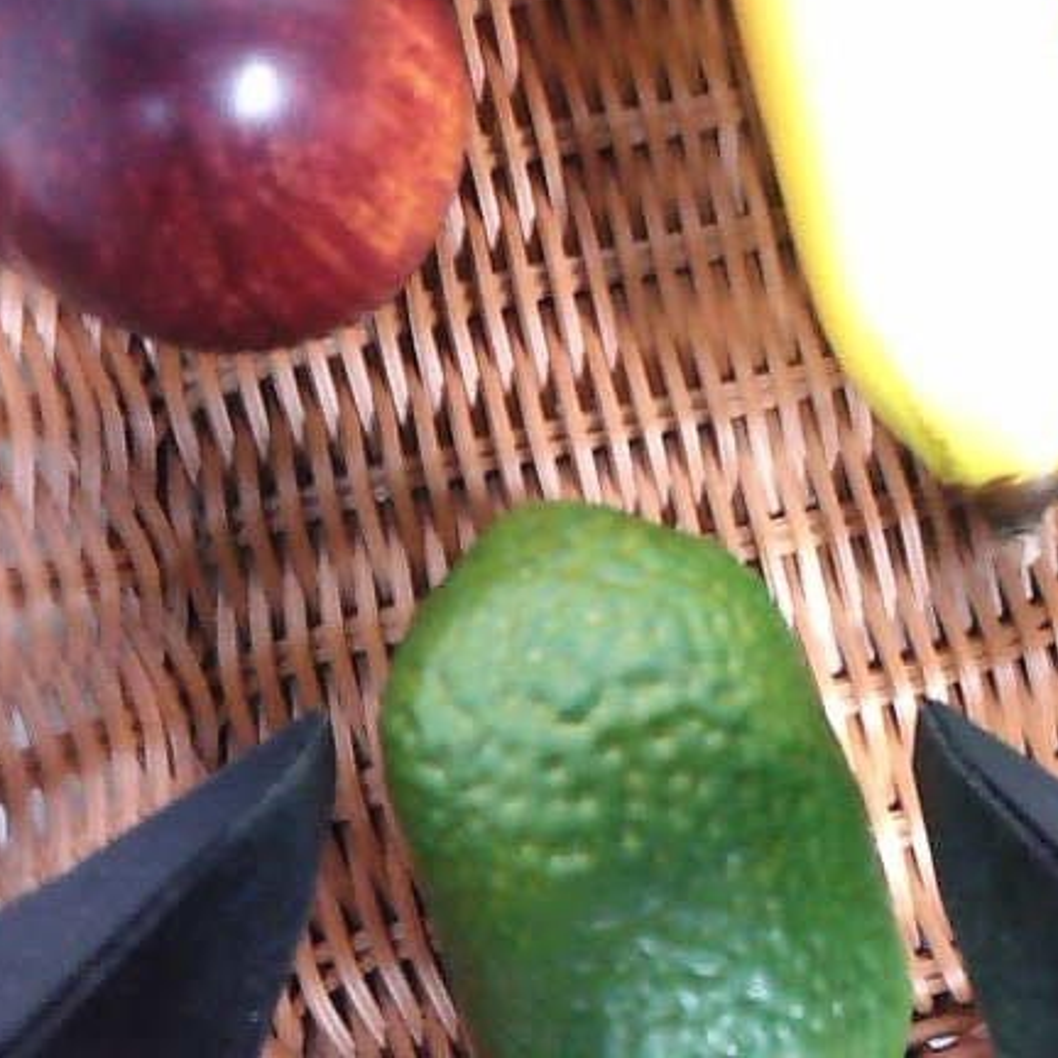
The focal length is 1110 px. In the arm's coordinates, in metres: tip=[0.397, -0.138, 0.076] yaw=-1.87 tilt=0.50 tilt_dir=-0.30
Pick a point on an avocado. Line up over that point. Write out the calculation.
Avocado: pixel (633, 816)
Spot straight below the gripper: (637, 738)
Offset right in the image ≈ -0.001 m
Offset up in the image ≈ -0.007 m
Image right, in the arm's axes = (cos(yaw), sin(yaw)) = (cos(-1.87), sin(-1.87)) = (-0.295, -0.956)
Image up, in the arm's axes = (-sin(yaw), cos(yaw)) = (0.956, -0.295)
Move = offset right × image right + offset up × image up = -0.001 × (-0.295, -0.956) + (-0.007) × (0.956, -0.295) = (-0.006, 0.003) m
Goal = tip + move = (0.397, -0.138) + (-0.006, 0.003) = (0.391, -0.135) m
Length of the move = √((-0.006)² + 0.003²) = 0.007 m
Lined up already (within 0.02 m)? 0.007 < 0.02, so yes
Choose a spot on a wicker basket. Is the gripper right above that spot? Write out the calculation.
Wicker basket: pixel (633, 348)
Spot straight below the gripper: (637, 738)
Offset right in the image ≈ 0.000 m
Offset up in the image ≈ 0.055 m
Image right, in the arm's axes = (cos(yaw), sin(yaw)) = (cos(-1.87), sin(-1.87)) = (-0.295, -0.956)
Image up, in the arm's axes = (-sin(yaw), cos(yaw)) = (0.956, -0.295)
Move = offset right × image right + offset up × image up = 0.000 × (-0.295, -0.956) + 0.055 × (0.956, -0.295) = (0.053, -0.016) m
Goal = tip + move = (0.397, -0.138) + (0.053, -0.016) = (0.450, -0.154) m
Length of the move = √(0.053² + (-0.016)²) = 0.055 m
Lined up (within 0.02 m)? 0.055 ≥ 0.02, so no
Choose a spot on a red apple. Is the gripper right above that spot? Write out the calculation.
Red apple: pixel (145, 104)
Spot straight below the gripper: (637, 738)
Offset right in the image ≈ -0.049 m
Offset up in the image ≈ 0.063 m
Image right, in the arm's axes = (cos(yaw), sin(yaw)) = (cos(-1.87), sin(-1.87)) = (-0.295, -0.956)
Image up, in the arm's axes = (-sin(yaw), cos(yaw)) = (0.956, -0.295)
Move = offset right × image right + offset up × image up = -0.049 × (-0.295, -0.956) + 0.063 × (0.956, -0.295) = (0.075, 0.028) m
Goal = tip + move = (0.397, -0.138) + (0.075, 0.028) = (0.472, -0.110) m
Length of the move = √(0.075² + 0.028²) = 0.080 m
Lined up (within 0.02 m)? 0.080 ≥ 0.02, so no
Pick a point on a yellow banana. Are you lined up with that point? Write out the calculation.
Yellow banana: pixel (926, 153)
Spot straight below the gripper: (637, 738)
Offset right in the image ≈ 0.034 m
Offset up in the image ≈ 0.068 m
Image right, in the arm's axes = (cos(yaw), sin(yaw)) = (cos(-1.87), sin(-1.87)) = (-0.295, -0.956)
Image up, in the arm's axes = (-sin(yaw), cos(yaw)) = (0.956, -0.295)
Move = offset right × image right + offset up × image up = 0.034 × (-0.295, -0.956) + 0.068 × (0.956, -0.295) = (0.055, -0.053) m
Goal = tip + move = (0.397, -0.138) + (0.055, -0.053) = (0.452, -0.191) m
Length of the move = √(0.055² + (-0.053)²) = 0.076 m
Lined up (within 0.02 m)? 0.076 ≥ 0.02, so no
